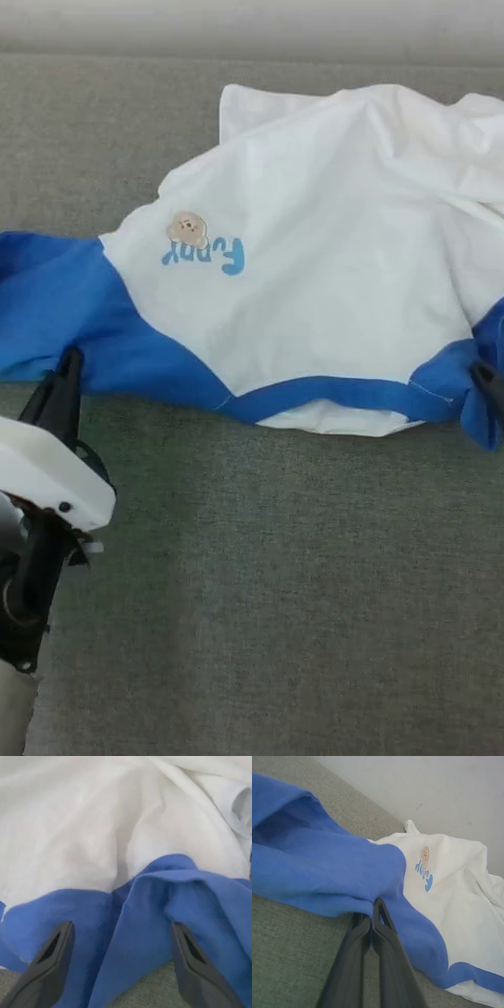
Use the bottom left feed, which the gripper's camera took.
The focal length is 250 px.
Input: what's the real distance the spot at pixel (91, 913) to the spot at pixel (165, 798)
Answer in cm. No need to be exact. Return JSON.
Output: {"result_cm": 10}
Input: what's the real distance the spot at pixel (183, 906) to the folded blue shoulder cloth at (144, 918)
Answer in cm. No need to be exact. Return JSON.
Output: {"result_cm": 2}
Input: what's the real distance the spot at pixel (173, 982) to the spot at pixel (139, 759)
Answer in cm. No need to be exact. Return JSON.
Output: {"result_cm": 15}
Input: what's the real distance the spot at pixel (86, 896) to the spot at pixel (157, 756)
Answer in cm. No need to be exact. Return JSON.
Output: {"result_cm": 11}
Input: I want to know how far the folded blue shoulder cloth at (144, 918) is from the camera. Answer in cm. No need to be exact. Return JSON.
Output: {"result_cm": 11}
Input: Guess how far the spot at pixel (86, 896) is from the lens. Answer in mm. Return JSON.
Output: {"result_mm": 116}
